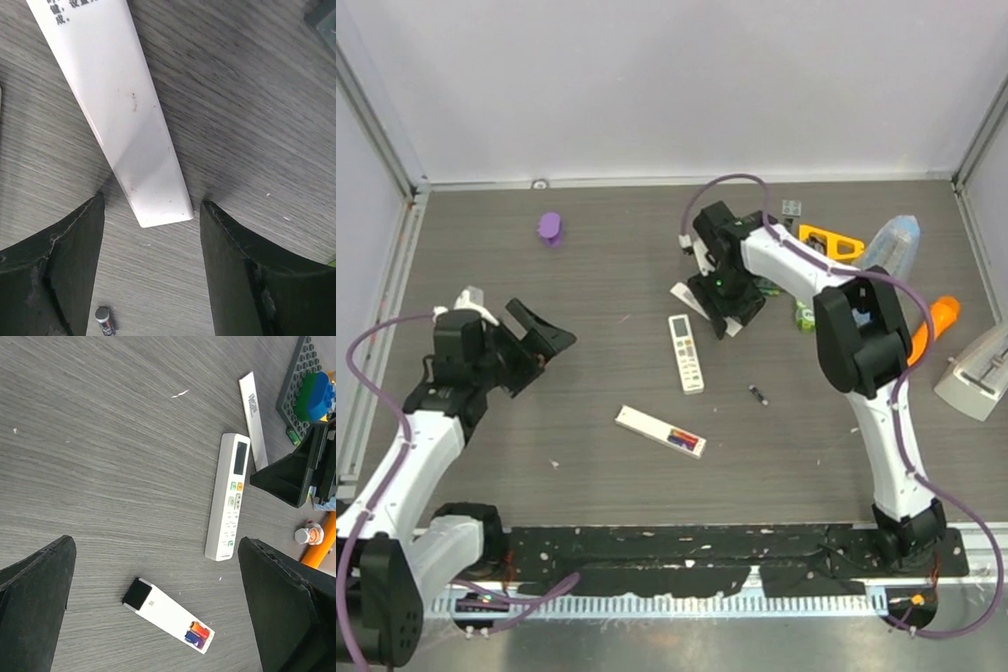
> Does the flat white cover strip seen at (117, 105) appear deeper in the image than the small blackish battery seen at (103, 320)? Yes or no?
No
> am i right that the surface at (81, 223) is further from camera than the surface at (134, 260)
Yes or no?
No
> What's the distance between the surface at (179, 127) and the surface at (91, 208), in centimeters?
Approximately 4.8 cm
